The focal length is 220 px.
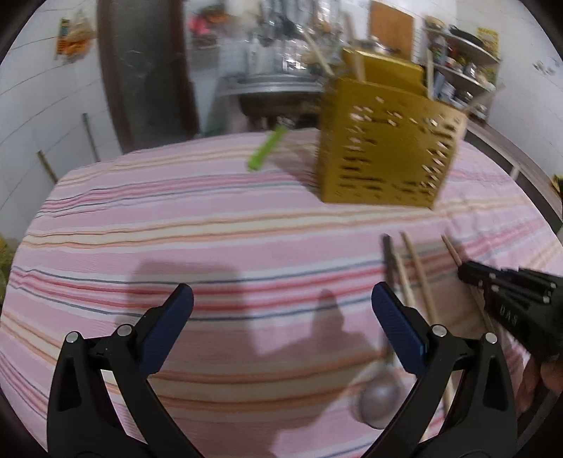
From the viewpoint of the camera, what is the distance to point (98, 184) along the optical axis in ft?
0.81

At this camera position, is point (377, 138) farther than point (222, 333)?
Yes

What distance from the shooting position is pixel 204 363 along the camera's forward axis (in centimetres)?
11.5

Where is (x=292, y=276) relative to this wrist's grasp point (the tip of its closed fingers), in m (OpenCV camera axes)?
(0.009, 0.005, 0.035)

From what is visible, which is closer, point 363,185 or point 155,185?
point 363,185

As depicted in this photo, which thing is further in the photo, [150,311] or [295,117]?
[295,117]

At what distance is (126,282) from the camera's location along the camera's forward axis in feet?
0.49

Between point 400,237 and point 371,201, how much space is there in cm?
5.5

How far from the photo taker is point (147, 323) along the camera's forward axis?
67 mm

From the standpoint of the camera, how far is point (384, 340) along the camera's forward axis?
126 mm

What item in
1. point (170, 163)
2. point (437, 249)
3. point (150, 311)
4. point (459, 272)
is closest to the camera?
point (150, 311)

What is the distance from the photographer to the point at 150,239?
0.18 m

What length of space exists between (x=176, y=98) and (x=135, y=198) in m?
1.32

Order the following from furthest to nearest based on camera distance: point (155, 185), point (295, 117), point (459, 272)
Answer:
1. point (295, 117)
2. point (155, 185)
3. point (459, 272)

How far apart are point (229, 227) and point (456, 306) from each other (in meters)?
0.22

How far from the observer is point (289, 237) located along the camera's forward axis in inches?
7.57

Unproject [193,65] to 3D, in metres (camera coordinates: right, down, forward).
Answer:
(-0.554, -0.993, 1.007)

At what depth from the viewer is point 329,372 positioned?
11.4cm

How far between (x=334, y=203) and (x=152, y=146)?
5.252 feet

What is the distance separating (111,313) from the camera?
0.13 metres

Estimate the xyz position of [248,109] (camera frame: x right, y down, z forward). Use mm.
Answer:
(-152, -535, 906)

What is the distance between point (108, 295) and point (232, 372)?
12.6 cm

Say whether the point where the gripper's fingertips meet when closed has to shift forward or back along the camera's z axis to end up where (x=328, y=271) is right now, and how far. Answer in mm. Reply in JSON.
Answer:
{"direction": "forward", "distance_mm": 38}

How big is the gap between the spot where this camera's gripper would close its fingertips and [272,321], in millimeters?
34

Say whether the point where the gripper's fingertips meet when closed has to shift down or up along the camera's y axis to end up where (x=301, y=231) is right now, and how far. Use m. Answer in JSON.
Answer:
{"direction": "up", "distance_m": 0.028}

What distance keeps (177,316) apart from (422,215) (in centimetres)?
25.6

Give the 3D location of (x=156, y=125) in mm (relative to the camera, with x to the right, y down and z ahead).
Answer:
(-880, -698, 1236)
